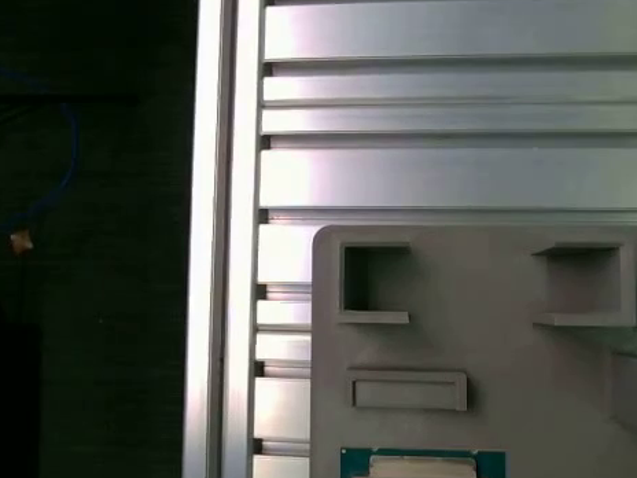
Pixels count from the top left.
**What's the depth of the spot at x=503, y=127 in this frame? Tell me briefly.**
Looks like 0.277 meters.

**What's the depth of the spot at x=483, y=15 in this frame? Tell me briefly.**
Looks like 0.283 meters.

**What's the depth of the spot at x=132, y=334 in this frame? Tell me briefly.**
Looks like 1.147 meters.

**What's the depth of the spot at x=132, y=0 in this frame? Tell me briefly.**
Looks like 1.223 meters.

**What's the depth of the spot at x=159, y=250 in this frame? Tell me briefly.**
Looks like 1.158 meters.

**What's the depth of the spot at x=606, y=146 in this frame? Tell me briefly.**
Looks like 0.269 meters.

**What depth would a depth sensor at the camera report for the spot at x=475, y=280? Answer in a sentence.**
It's roughly 0.264 meters from the lens.

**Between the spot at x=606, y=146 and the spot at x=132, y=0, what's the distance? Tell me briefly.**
Estimated: 1.201 meters.

